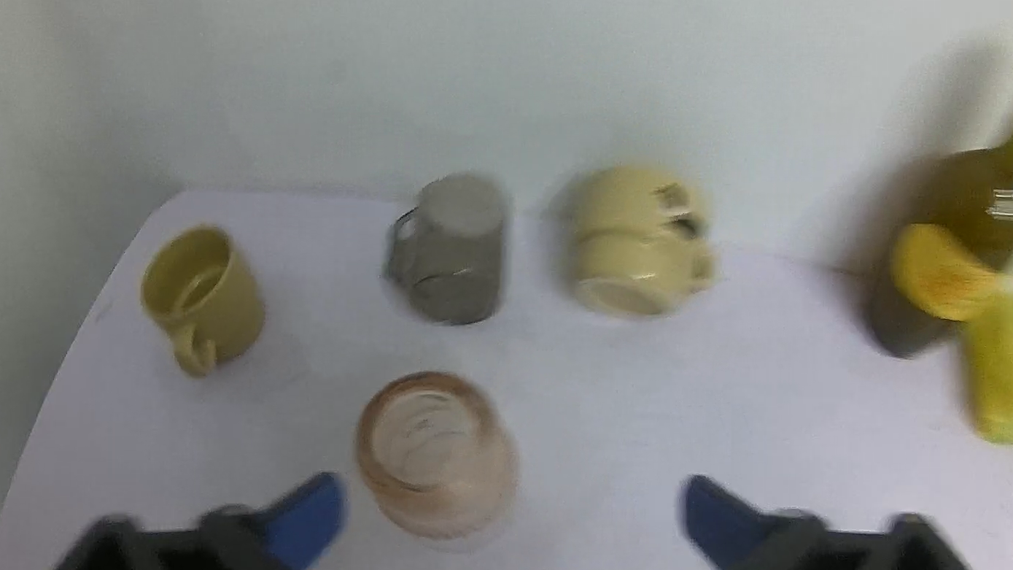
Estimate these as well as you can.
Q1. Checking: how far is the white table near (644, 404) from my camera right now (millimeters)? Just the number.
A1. 335

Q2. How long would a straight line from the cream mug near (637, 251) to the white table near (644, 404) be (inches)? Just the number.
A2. 3.8

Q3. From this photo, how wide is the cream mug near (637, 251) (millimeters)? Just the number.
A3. 89

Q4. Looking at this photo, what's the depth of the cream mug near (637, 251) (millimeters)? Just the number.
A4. 316

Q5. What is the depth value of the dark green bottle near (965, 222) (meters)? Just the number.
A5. 0.238

